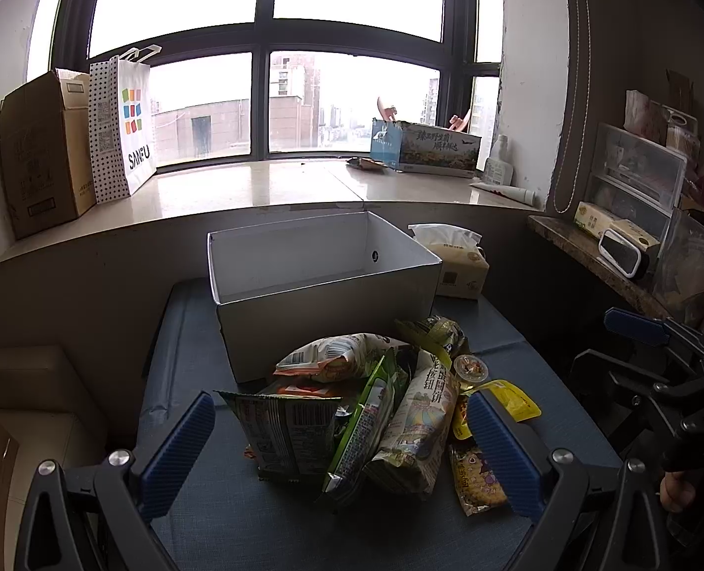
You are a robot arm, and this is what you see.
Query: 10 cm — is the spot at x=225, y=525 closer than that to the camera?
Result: No
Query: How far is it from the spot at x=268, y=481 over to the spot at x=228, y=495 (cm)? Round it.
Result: Around 4 cm
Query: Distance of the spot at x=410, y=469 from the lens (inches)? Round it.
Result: Around 8 in
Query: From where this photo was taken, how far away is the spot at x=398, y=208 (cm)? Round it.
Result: Around 60 cm
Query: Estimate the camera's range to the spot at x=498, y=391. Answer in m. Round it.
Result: Around 0.32 m
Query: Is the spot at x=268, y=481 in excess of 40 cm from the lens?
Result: No
